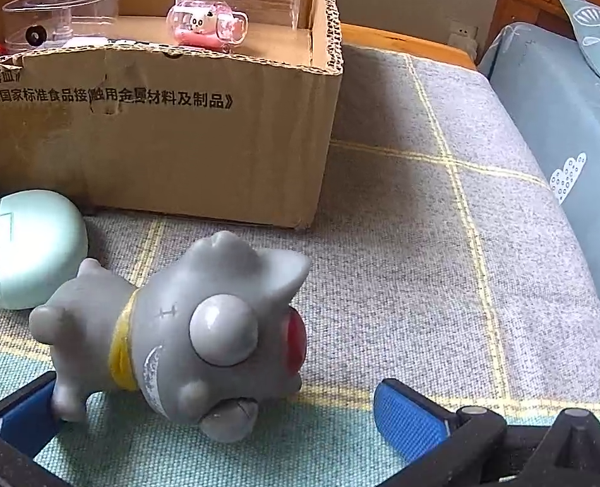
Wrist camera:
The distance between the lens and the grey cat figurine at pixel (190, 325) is 10.0 cm.
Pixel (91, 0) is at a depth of 25.4 cm.
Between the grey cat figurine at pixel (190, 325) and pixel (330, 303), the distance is 9.1 cm.
